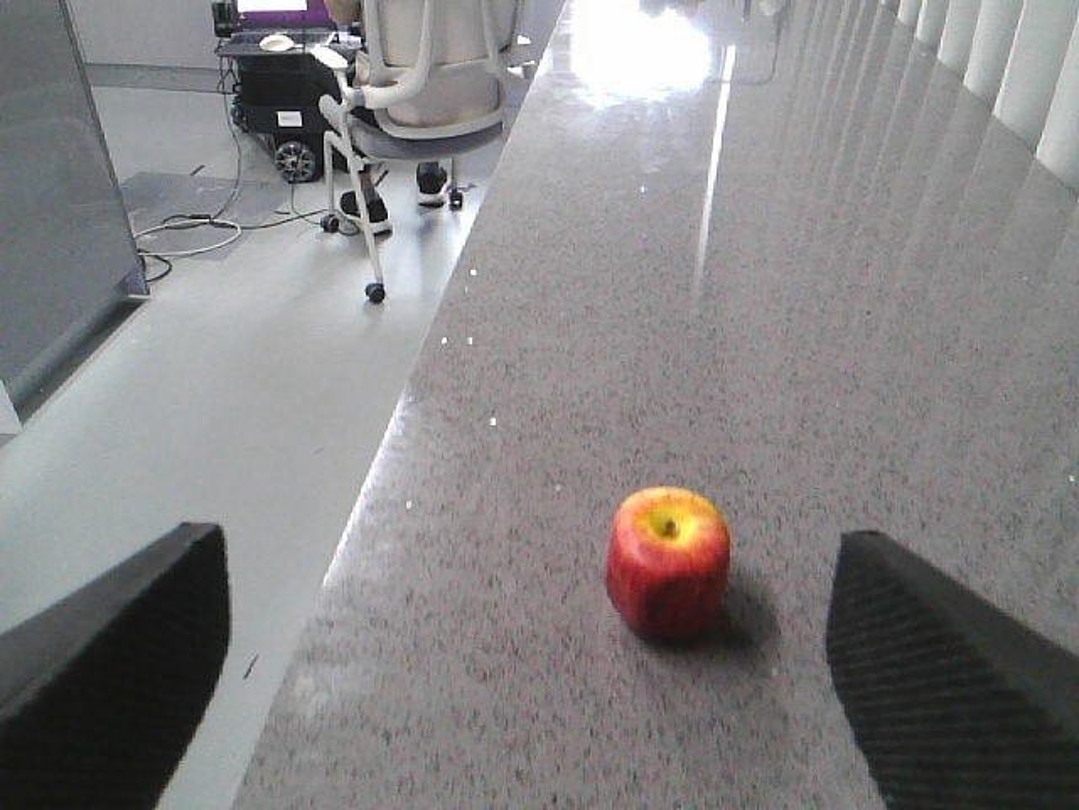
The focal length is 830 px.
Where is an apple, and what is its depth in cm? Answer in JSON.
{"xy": [670, 562], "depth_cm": 41.5}
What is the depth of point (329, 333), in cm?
230.8
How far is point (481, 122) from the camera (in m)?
2.361
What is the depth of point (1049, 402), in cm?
63.0
